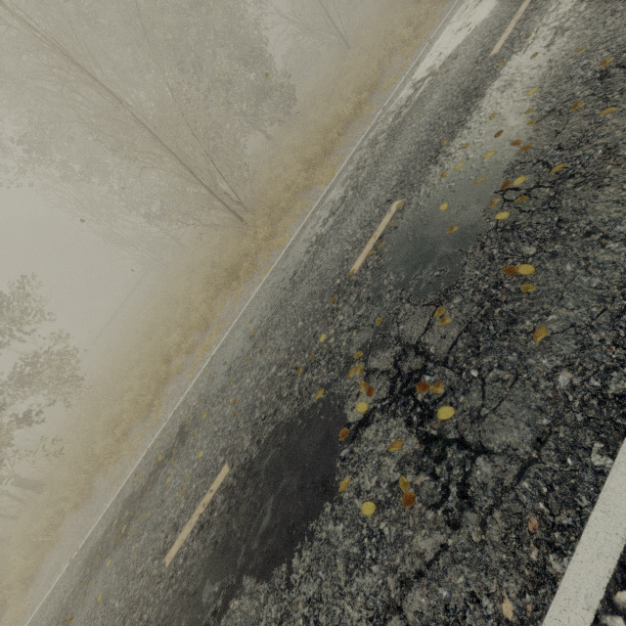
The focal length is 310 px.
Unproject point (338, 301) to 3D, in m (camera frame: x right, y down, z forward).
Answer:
(0.41, -0.18, 4.89)

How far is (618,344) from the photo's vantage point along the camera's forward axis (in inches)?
88.8

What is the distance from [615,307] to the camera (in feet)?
7.83

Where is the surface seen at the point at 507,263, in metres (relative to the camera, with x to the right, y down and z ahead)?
(1.99, -0.51, 3.21)

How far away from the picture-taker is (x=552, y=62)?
4449mm

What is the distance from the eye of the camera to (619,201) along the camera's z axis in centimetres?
279

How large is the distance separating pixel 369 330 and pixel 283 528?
2432 millimetres

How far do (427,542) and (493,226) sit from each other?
3.22 meters

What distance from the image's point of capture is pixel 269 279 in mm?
7848

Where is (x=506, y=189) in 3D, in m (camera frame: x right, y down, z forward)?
(2.32, -1.48, 3.76)

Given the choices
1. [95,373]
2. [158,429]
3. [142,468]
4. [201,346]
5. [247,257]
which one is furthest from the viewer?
[95,373]

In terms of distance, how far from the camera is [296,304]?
5.86m

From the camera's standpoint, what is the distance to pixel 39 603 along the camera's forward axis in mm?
7309

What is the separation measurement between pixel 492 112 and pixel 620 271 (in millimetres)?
3580

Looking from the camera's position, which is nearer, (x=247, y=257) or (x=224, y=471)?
(x=224, y=471)

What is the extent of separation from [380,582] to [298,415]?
1961 millimetres

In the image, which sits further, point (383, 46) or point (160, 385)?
point (383, 46)

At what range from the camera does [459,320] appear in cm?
323

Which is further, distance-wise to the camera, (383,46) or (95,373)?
(95,373)

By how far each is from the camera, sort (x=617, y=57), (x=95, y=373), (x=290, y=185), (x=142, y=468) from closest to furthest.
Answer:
1. (x=617, y=57)
2. (x=142, y=468)
3. (x=290, y=185)
4. (x=95, y=373)

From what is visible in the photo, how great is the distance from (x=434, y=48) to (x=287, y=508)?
11.2 meters

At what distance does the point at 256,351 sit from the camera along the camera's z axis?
5.97m
